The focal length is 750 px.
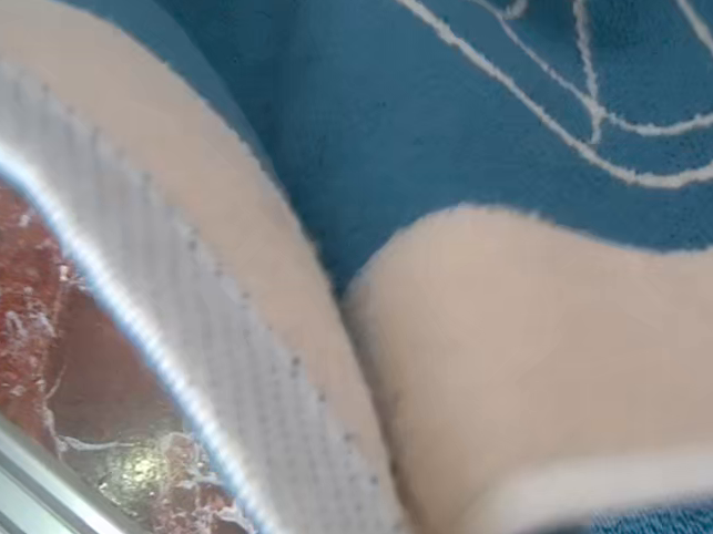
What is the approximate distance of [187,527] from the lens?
1.119 feet

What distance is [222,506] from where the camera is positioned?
328 mm

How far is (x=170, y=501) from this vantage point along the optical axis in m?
0.345

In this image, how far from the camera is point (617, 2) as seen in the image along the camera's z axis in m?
0.186

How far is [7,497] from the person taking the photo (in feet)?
1.334

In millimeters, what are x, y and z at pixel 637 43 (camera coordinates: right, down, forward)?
(73, -54, 183)

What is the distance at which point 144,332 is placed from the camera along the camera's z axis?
0.089 metres

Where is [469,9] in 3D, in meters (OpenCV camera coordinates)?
(0.031, -0.064, 0.193)

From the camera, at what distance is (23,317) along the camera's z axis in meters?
0.377

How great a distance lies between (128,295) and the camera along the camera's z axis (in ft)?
0.295

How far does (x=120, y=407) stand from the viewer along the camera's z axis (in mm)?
352
